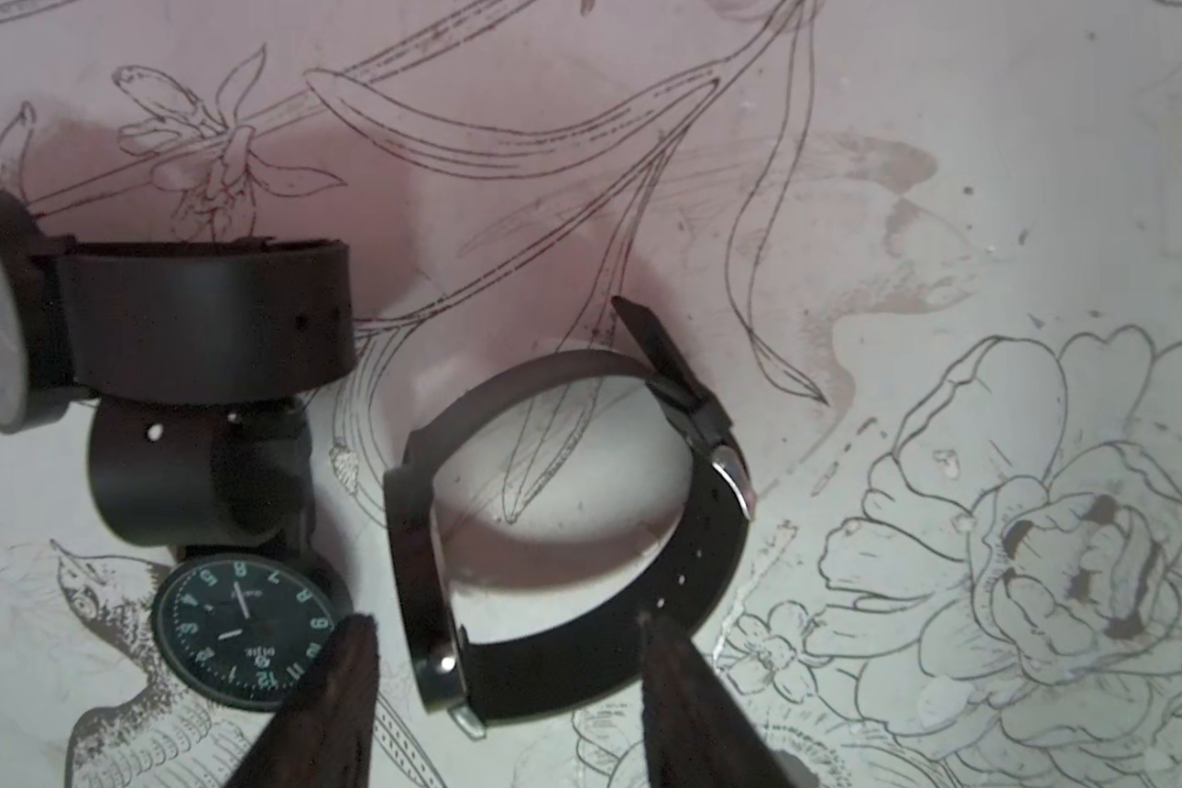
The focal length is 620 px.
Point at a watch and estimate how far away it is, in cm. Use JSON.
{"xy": [533, 675], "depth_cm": 12.3}
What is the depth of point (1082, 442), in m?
0.133
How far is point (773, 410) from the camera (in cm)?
13.1
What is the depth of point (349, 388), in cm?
13.0
